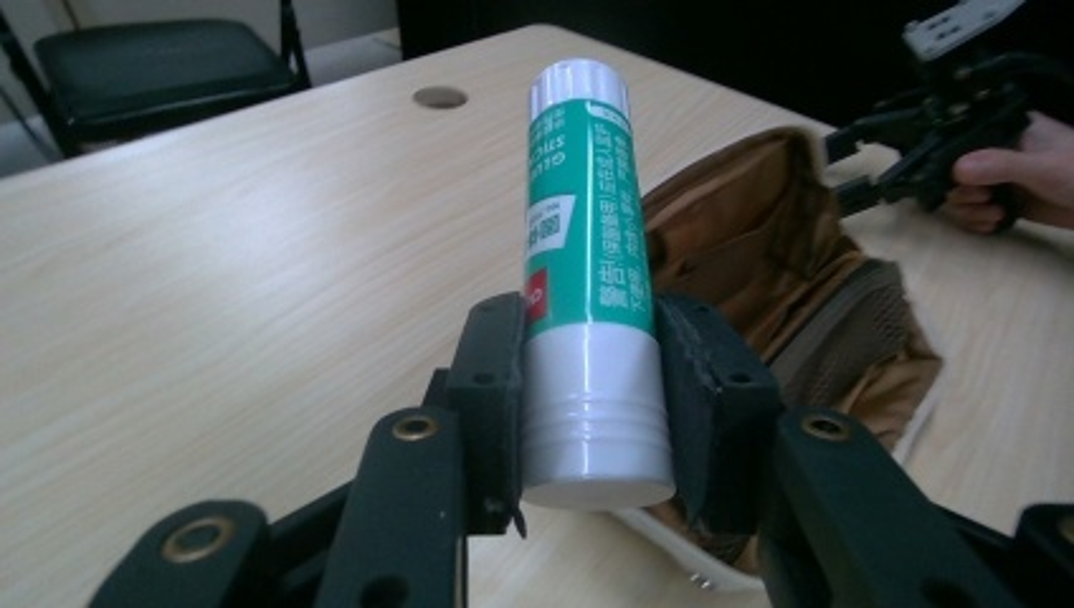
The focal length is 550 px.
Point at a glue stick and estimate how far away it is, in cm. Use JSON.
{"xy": [593, 414], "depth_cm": 8.5}
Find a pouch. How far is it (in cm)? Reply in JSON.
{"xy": [756, 252], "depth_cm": 30.6}
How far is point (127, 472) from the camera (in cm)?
22.9
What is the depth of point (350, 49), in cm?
205.5
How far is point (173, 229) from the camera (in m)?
0.34
